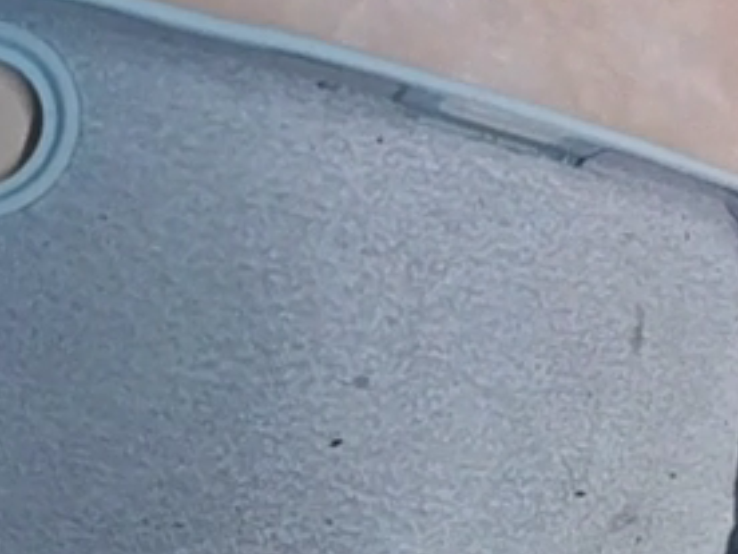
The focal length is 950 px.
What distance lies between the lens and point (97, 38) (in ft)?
0.357

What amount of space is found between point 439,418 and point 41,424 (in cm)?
4.9

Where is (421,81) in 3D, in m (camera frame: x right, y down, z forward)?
(0.007, -0.025, 0.123)

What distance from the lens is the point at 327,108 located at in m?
0.119

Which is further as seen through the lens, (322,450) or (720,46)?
(720,46)

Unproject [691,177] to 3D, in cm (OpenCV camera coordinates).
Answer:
(5.0, -1.5, 14.1)

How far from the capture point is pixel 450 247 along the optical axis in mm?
123

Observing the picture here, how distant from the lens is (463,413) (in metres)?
0.120

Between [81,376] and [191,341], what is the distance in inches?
0.52

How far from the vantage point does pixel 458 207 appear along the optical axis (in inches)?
4.91

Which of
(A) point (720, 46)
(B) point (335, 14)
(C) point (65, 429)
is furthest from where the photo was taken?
(A) point (720, 46)

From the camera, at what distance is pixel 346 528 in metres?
0.111

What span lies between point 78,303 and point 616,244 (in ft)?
0.247

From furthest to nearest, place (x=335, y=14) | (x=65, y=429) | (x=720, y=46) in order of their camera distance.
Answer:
(x=720, y=46) → (x=335, y=14) → (x=65, y=429)

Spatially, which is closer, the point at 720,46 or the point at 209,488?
the point at 209,488

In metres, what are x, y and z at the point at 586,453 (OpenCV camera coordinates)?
(0.030, 0.024, 0.126)

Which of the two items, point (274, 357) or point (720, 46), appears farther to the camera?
point (720, 46)

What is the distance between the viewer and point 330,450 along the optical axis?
0.367 feet

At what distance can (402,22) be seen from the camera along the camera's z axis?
0.127 meters

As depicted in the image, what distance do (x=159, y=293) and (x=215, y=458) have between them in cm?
2.0

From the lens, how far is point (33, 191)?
102mm

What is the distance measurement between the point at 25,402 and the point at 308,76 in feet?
0.176

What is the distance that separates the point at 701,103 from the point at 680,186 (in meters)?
0.016
